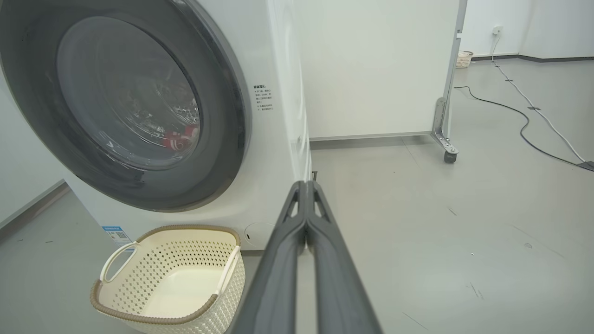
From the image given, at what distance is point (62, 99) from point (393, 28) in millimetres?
1011

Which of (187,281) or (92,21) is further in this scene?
(187,281)

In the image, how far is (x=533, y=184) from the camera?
2.493ft

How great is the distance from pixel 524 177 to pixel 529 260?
16.61 inches

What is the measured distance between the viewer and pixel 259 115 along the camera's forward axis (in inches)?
16.83

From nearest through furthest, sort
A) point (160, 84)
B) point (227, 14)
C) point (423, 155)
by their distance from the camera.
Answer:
1. point (227, 14)
2. point (160, 84)
3. point (423, 155)

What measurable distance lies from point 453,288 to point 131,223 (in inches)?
33.07

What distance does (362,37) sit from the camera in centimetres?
85.7

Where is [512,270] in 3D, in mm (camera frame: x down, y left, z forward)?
(207, -524, 526)

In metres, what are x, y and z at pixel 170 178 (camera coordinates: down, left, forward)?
(-0.015, 0.285, 0.508)

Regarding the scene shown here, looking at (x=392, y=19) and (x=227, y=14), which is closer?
(x=227, y=14)

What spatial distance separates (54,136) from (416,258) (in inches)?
35.26

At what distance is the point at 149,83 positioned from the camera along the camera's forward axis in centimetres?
44.9

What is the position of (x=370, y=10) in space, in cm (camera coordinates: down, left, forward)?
(-63.6, -27.0, 80.8)

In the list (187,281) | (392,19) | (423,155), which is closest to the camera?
(187,281)

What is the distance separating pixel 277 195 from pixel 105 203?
18.05 inches

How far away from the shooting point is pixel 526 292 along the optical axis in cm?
47.7

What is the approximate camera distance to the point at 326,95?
990 mm

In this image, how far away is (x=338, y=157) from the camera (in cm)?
112.1

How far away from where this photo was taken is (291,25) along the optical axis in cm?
59.0

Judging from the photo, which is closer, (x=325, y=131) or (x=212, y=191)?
(x=212, y=191)

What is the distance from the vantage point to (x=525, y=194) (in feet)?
2.397

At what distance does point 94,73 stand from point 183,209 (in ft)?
1.073
